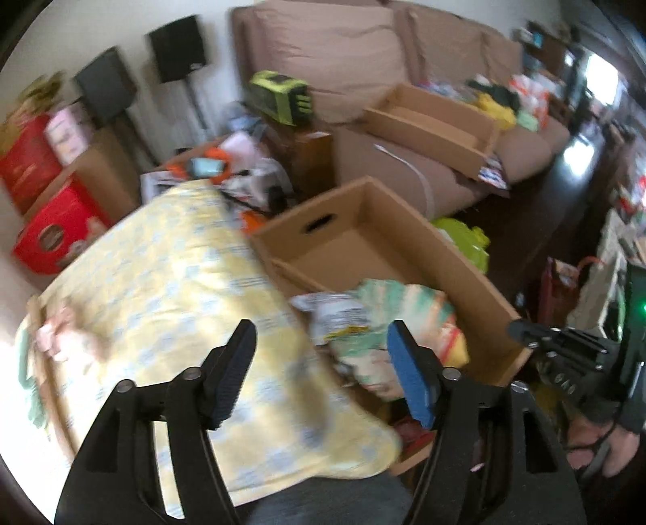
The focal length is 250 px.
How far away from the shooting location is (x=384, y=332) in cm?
33.9

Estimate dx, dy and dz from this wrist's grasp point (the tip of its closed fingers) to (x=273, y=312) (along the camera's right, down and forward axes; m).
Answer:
(-0.042, 0.012, 0.086)

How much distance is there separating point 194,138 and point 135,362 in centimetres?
99.3

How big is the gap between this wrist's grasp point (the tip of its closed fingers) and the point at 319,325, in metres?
0.170

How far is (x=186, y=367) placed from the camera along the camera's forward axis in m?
0.176

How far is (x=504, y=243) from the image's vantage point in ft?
2.927

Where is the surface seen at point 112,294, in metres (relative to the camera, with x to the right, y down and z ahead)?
(-0.256, 0.042, 0.225)

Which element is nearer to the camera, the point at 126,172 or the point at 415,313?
the point at 415,313

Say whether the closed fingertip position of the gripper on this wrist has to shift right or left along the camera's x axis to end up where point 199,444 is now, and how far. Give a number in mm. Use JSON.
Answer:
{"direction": "left", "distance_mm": 30}

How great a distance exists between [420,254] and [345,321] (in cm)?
18.4

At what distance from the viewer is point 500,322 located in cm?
27.2

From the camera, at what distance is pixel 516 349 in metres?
0.249

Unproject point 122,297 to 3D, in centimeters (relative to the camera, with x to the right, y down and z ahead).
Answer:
(-23.4, 4.3, 22.2)

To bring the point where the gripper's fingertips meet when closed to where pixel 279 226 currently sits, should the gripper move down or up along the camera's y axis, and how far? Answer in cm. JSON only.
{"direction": "up", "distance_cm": 8.9}

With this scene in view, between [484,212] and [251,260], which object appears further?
[484,212]

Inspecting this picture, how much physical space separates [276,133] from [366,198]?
0.708 ft

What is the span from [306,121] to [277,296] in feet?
1.152

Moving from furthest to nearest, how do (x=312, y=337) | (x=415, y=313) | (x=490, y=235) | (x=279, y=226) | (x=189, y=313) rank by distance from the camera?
1. (x=490, y=235)
2. (x=279, y=226)
3. (x=415, y=313)
4. (x=312, y=337)
5. (x=189, y=313)

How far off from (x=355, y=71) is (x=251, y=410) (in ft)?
2.921

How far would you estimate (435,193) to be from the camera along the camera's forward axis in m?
0.553

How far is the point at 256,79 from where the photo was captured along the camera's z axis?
42.3 centimetres

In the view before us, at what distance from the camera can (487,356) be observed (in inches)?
12.14

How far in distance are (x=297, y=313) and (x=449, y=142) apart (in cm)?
54.8

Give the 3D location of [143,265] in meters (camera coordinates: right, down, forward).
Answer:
(-0.214, 0.006, 0.244)

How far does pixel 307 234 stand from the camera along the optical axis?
1.474 feet

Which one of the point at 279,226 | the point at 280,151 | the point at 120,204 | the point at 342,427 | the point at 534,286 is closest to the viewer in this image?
the point at 342,427
